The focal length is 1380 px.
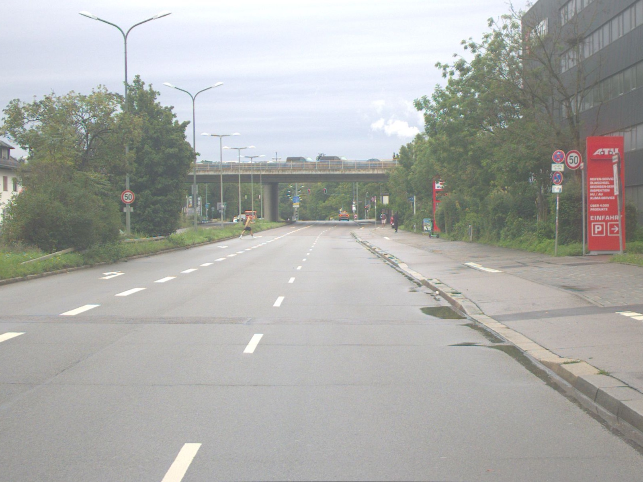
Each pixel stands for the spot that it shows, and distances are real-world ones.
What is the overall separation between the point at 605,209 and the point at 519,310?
19.9m

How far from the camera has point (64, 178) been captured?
42943 millimetres

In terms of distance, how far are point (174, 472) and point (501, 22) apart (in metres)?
48.1

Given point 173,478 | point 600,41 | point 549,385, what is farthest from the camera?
point 600,41

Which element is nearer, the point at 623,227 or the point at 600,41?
the point at 623,227

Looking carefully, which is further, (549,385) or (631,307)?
(631,307)

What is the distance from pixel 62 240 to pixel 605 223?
53.9 ft

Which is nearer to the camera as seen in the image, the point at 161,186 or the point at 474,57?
the point at 474,57

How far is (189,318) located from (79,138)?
2502cm

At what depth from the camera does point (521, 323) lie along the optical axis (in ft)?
64.9

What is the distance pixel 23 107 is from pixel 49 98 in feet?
3.75

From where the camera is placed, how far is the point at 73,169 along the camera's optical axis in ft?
144

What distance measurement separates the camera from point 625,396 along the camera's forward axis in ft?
35.7

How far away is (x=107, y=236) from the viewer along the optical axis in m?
43.3

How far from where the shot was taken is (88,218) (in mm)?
42008

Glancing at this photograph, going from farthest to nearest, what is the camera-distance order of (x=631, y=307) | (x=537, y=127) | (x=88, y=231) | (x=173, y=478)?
(x=537, y=127)
(x=88, y=231)
(x=631, y=307)
(x=173, y=478)

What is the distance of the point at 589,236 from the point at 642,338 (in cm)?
2921

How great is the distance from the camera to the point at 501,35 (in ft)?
184

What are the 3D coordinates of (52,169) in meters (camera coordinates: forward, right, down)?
(43.56, -8.51, -2.25)

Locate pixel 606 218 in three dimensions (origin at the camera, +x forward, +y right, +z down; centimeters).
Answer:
(4132, 858, -68)

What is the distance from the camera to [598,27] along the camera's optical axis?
159 ft

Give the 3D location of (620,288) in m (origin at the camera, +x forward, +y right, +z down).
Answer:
(24.62, 5.35, 0.85)

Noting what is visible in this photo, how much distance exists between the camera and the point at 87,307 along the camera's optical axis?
76.5 feet
